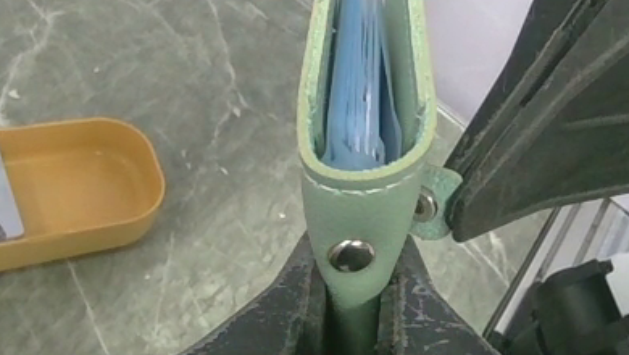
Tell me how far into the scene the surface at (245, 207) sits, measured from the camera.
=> 0.639 meters
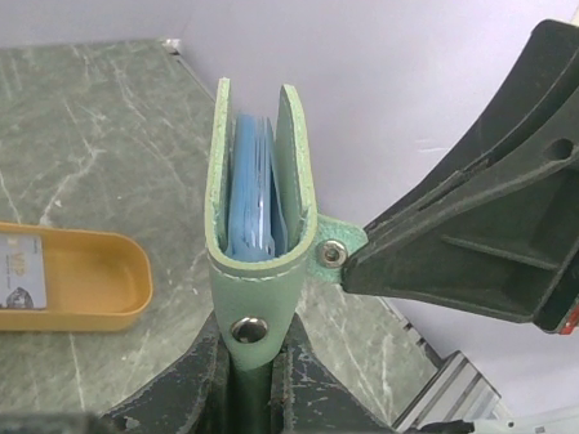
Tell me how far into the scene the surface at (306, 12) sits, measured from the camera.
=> 0.840 meters
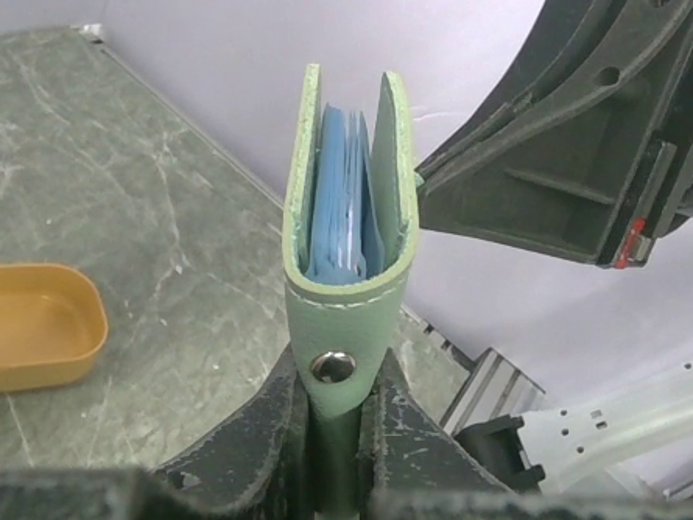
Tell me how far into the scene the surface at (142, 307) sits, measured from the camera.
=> 0.664 meters
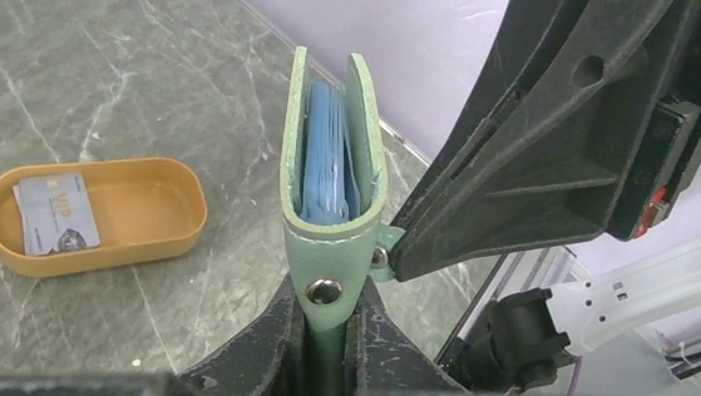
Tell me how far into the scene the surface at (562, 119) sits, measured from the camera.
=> 0.152 meters
